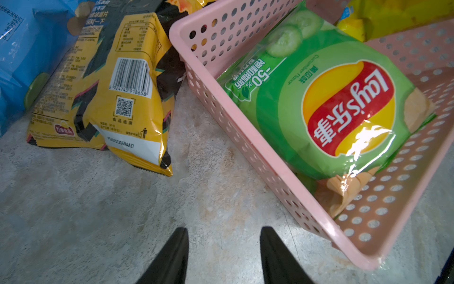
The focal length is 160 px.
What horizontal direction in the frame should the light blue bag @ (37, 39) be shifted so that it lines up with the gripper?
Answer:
right
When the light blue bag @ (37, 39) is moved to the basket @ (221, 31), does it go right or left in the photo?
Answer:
right
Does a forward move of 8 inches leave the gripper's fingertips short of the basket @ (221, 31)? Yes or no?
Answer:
no
